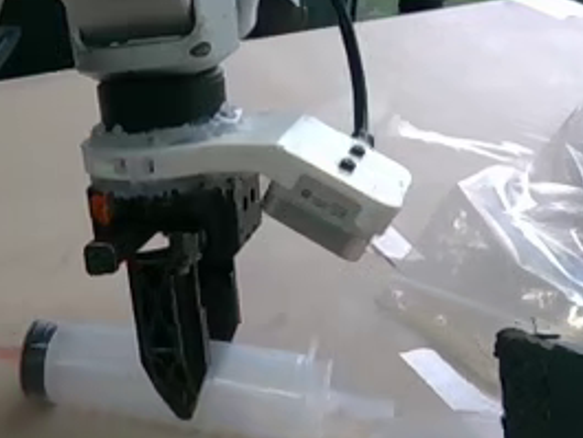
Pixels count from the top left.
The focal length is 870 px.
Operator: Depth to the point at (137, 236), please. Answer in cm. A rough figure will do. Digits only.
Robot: 32
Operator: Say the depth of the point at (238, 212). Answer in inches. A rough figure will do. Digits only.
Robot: 13
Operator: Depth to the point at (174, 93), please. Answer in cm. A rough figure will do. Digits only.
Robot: 32
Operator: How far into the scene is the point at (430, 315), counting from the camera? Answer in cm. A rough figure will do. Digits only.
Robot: 43
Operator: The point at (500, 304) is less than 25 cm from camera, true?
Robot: no
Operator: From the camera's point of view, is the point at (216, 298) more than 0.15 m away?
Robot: yes
